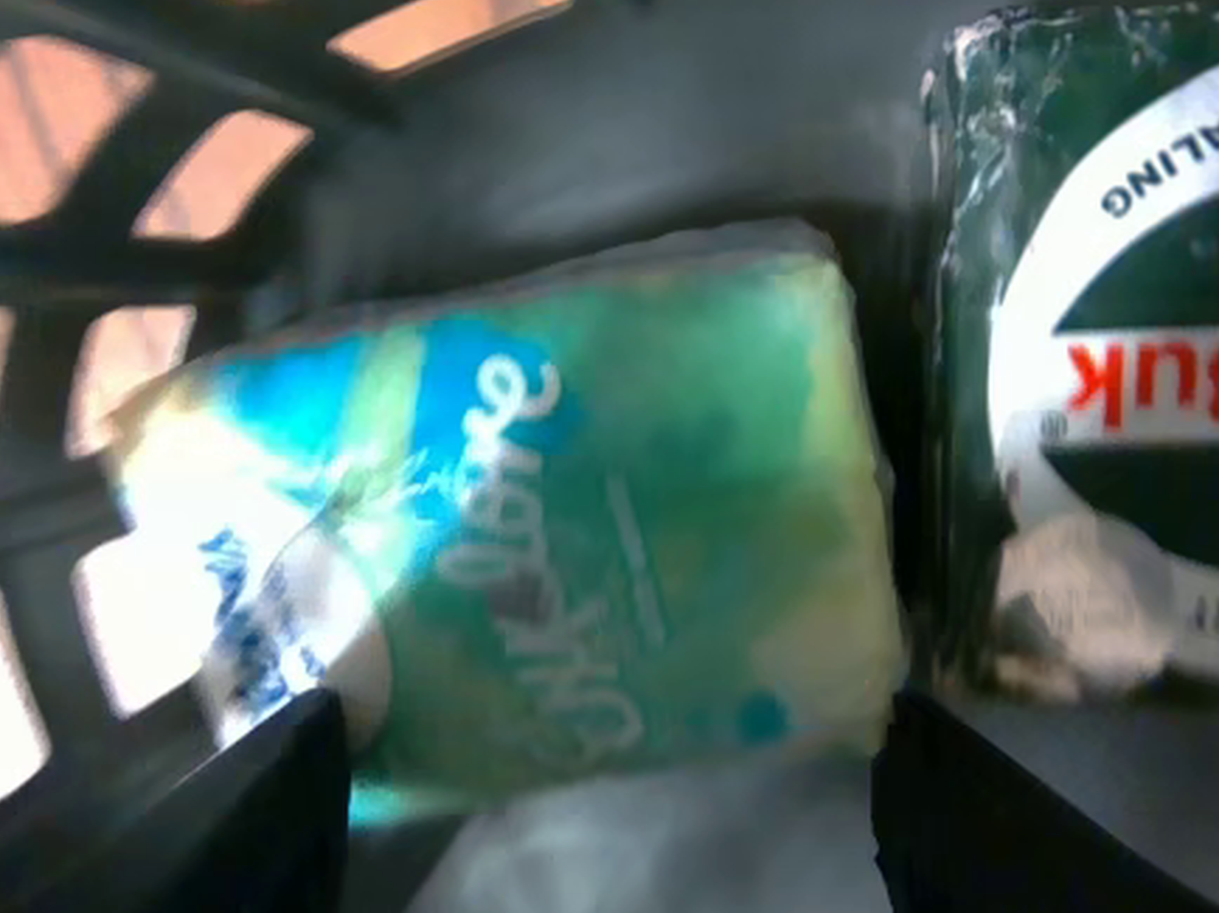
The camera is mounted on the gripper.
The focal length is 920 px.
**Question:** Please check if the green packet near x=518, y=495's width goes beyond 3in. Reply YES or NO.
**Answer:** NO

